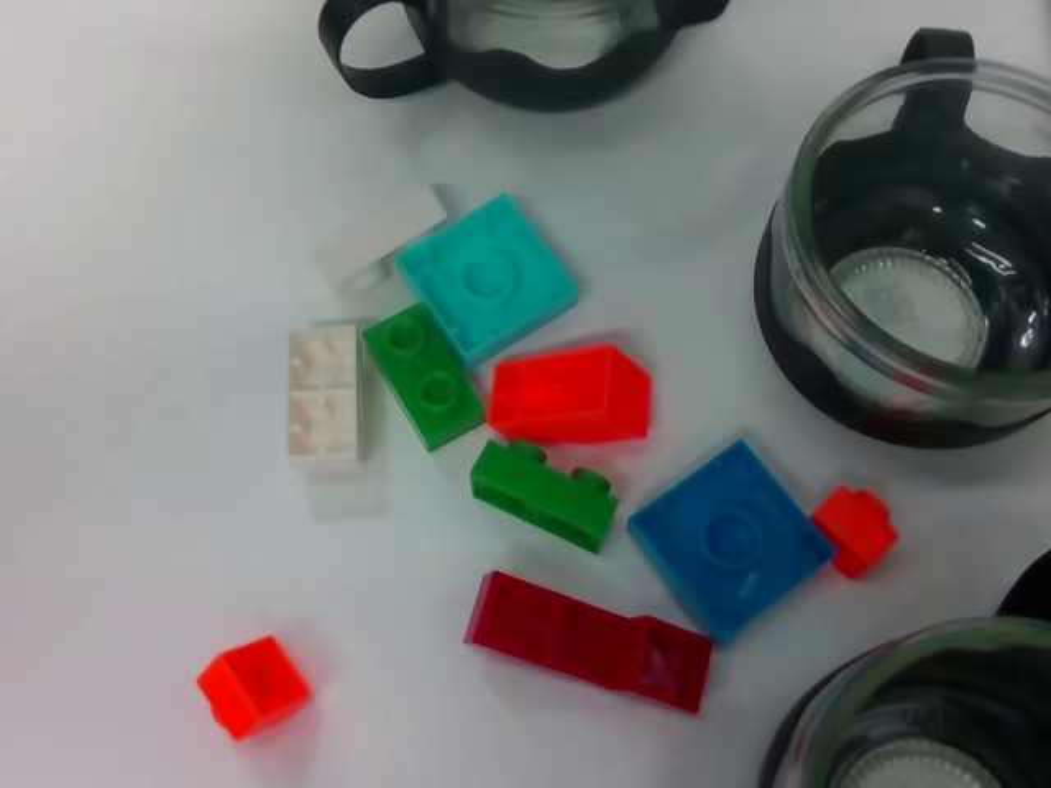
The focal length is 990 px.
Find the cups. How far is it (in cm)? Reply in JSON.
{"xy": [912, 265], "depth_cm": 24.2}
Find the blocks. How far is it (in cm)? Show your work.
Position in the image: (559, 491)
Edge pixels: (478, 458), (612, 521)
Size in pixels = √((612 − 478)² + (521 − 458)²) = 148 px
Actual size ≈ 3.2 cm
Distance from the camera = focal length × actual size / size in pixels = 990 × 3.2 / 148 = 21.4 cm
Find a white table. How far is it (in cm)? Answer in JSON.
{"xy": [132, 197], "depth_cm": 25.2}
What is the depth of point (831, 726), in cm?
17.5
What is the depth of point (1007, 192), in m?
0.225
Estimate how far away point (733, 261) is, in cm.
24.3
